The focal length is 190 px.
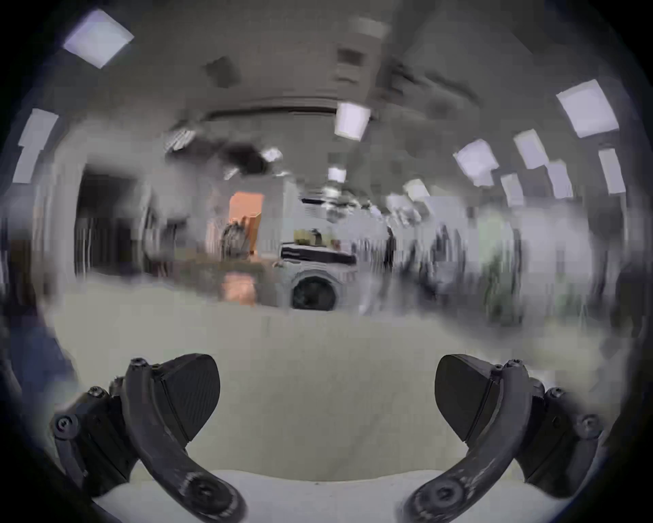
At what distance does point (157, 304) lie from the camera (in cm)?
54.2

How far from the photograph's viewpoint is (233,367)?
38.7 centimetres

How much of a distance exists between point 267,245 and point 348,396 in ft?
20.19

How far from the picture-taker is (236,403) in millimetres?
281

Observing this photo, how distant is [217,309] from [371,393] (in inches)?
24.89

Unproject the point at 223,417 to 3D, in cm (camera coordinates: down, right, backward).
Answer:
(27.7, -18.3, -23.7)

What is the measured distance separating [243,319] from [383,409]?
1.811ft

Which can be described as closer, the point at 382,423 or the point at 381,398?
the point at 382,423

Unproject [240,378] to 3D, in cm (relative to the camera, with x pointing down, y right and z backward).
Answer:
(26.3, -19.3, -35.7)

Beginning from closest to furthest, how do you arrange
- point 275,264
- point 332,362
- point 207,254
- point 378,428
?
point 378,428, point 332,362, point 207,254, point 275,264

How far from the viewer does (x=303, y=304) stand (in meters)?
1.48

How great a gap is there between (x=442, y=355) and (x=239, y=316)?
32.55 inches

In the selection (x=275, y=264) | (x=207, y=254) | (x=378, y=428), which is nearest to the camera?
(x=378, y=428)

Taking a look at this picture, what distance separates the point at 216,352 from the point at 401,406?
0.48 meters

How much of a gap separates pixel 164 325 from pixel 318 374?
19.32 inches

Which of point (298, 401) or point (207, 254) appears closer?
point (298, 401)

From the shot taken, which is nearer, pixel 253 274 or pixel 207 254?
pixel 207 254

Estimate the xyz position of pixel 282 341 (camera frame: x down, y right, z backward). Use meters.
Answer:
(0.255, -0.140, -0.578)

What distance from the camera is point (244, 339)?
1.736 ft

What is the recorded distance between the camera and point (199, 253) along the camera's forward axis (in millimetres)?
1203

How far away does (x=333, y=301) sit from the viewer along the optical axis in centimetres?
148.4

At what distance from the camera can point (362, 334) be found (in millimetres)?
737

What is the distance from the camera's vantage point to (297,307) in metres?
1.48
